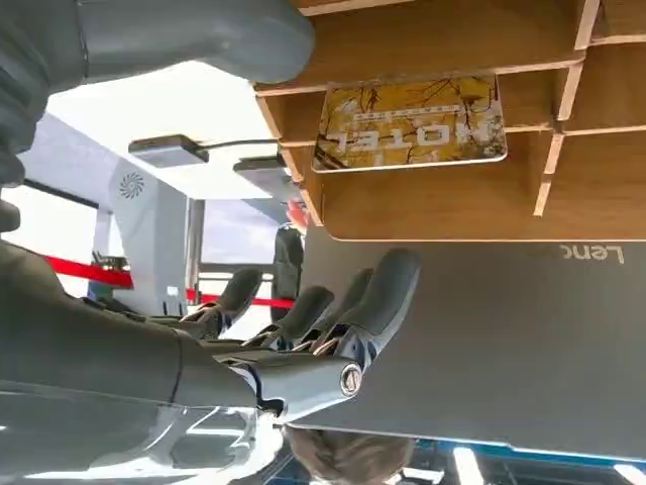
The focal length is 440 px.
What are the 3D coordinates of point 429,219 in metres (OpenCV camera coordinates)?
(0.049, -0.011, 0.203)

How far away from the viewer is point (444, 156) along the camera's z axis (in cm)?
12.0

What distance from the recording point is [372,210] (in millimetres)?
211

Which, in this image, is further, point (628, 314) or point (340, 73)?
point (628, 314)

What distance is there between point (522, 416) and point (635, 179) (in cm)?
14.1

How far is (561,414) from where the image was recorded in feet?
0.802

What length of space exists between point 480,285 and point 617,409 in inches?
3.90

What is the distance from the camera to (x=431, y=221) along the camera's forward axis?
0.664ft

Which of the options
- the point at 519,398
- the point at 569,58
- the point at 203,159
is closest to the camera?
the point at 569,58

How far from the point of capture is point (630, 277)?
0.275m

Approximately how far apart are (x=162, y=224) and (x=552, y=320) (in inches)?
53.34

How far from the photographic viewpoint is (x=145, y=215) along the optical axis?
1431 millimetres

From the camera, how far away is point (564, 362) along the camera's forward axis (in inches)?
10.12

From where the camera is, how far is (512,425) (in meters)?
0.245

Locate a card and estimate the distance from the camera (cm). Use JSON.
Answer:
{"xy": [412, 121], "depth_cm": 13.0}

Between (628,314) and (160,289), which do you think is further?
(160,289)

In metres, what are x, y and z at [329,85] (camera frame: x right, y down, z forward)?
(0.002, -0.052, 0.145)

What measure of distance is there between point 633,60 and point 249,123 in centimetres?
31.7
